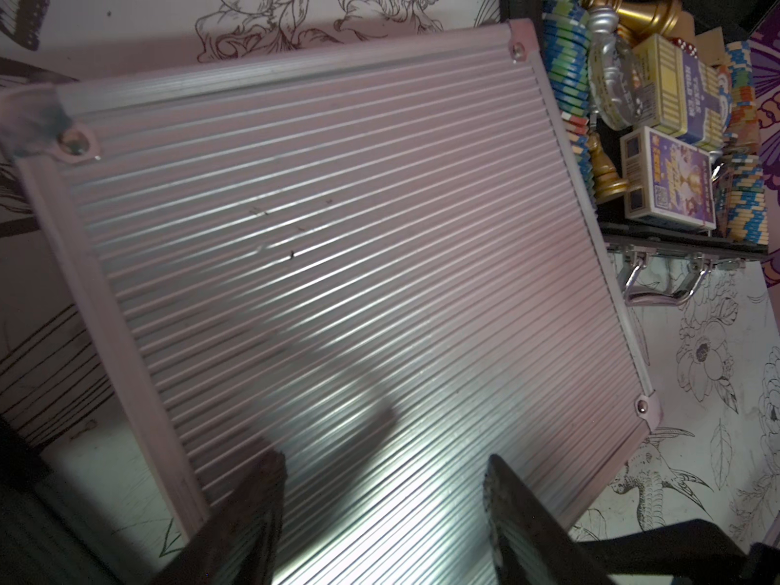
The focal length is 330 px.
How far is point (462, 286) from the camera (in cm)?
13.2
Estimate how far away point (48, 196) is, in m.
0.083
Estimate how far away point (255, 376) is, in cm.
9.9
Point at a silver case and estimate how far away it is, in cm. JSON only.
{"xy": [337, 243], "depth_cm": 11.3}
